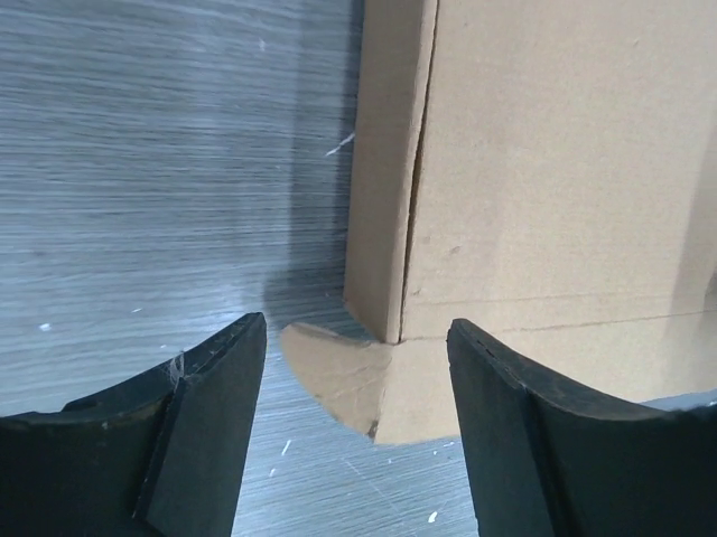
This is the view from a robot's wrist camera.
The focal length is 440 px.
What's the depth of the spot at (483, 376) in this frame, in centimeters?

10.5 cm

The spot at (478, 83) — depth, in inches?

6.6 in

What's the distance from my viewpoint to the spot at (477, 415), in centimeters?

11.1 cm

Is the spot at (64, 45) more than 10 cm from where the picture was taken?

yes

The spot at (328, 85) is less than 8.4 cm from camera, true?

no

